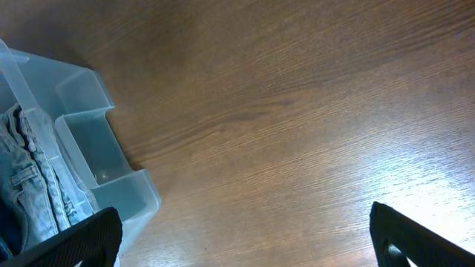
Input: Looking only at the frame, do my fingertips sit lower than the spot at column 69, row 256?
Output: No.
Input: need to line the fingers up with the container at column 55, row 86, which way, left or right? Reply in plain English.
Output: Easy: left.
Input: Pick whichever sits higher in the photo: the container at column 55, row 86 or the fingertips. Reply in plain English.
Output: In the photo, the container at column 55, row 86 appears higher than the fingertips.
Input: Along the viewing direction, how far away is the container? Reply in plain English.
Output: Roughly 36.0 cm from the viewpoint.
